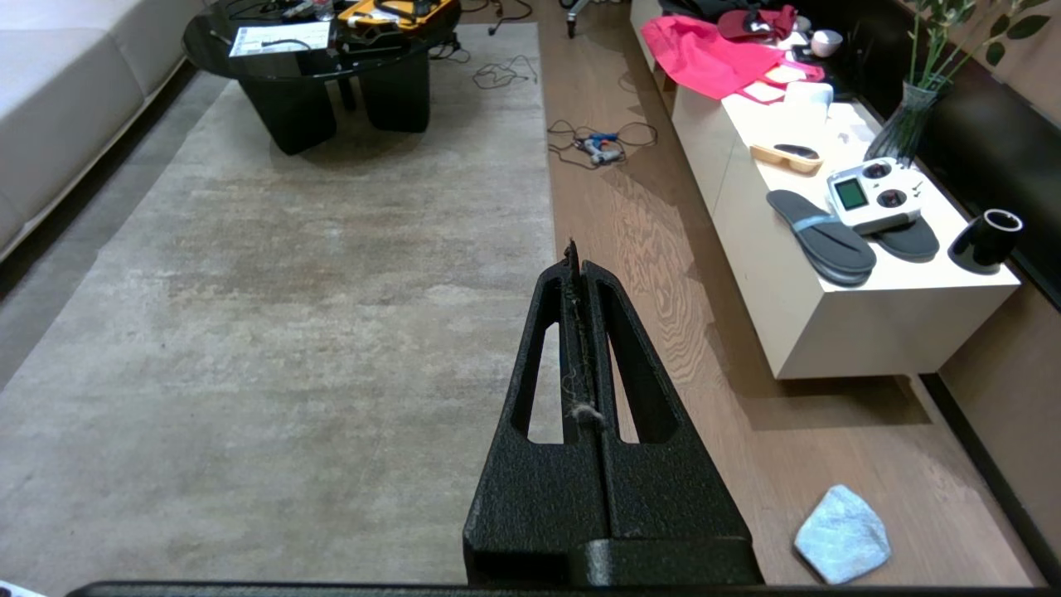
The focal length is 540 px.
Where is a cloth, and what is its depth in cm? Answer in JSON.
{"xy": [843, 536], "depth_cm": 102.7}
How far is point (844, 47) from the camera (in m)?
1.500
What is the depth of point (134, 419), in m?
1.252
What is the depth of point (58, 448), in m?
1.205
